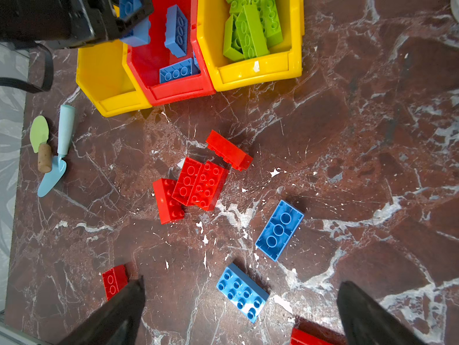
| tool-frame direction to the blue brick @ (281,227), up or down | down |
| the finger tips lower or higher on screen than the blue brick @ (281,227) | lower |
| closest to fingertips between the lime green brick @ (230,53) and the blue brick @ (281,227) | the blue brick |
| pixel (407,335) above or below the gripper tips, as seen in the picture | below |
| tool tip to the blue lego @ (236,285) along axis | 10.9 centimeters |
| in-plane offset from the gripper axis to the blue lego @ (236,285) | left: 0.3 centimeters, down: 14.6 centimeters |
